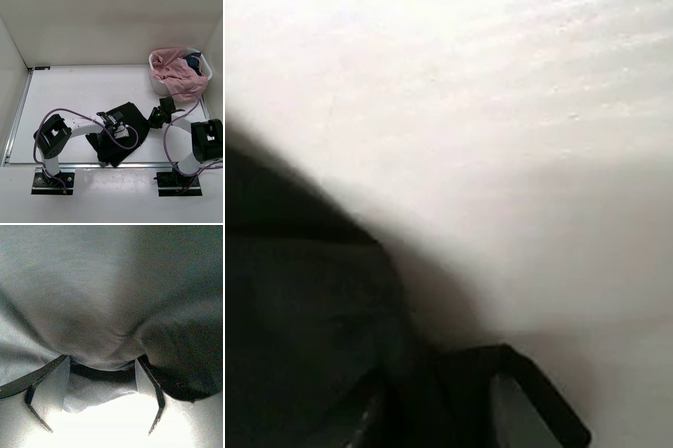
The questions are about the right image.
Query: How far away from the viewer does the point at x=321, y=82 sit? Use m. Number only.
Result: 0.130
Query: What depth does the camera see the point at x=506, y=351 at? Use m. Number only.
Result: 0.138
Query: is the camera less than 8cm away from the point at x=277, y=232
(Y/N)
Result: N
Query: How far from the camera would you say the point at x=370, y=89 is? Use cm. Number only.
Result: 12.8
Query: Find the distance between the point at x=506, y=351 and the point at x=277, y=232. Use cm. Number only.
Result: 4.1
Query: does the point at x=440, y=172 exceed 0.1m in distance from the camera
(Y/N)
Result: Y
